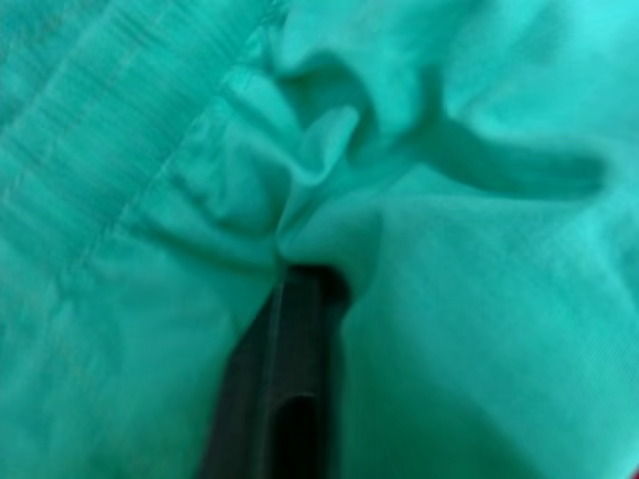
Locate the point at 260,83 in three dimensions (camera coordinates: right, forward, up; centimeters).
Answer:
(-1.3, 8.4, 3.3)

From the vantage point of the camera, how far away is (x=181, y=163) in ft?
0.28

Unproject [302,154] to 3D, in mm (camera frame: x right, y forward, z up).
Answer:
(-4, 82, 17)

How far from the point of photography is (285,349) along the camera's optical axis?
6.5cm

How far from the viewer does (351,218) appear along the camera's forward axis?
77 millimetres

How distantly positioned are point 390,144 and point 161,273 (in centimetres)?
5.5

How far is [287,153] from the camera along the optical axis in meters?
0.08

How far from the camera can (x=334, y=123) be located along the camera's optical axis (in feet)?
0.27

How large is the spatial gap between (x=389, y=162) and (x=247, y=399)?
5.1cm

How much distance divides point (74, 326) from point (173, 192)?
34 mm

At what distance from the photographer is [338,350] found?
0.217 ft

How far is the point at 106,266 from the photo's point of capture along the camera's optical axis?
82mm

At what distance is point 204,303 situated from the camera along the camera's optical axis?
0.271 feet

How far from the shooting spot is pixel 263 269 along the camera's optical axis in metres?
0.08

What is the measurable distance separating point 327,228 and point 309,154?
0.054 ft

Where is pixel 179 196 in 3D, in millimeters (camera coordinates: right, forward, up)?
(-30, 83, 9)

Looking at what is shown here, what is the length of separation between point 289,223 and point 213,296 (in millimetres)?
23
